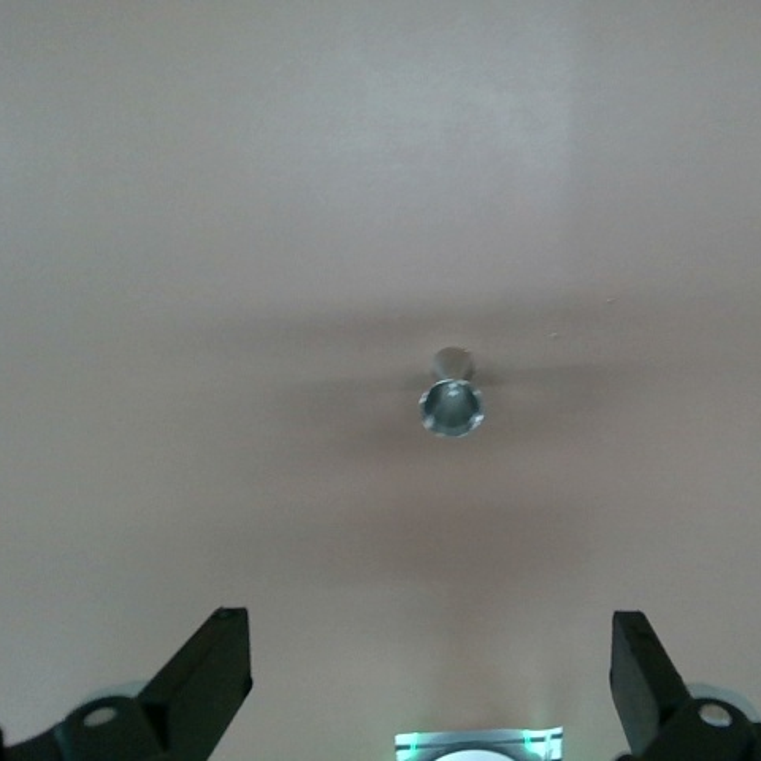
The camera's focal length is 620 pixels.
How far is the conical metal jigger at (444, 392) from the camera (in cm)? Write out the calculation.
True span: about 4.3 cm
Opposite edges: (425, 392), (479, 392)
Span in the image = 479 - 425 = 54 px
Distance from the camera = focal length * true span / span in the image = 620 * 4.3 / 54 = 49.4 cm
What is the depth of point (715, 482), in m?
0.630
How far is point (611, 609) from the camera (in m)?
0.675
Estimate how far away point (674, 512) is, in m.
0.639
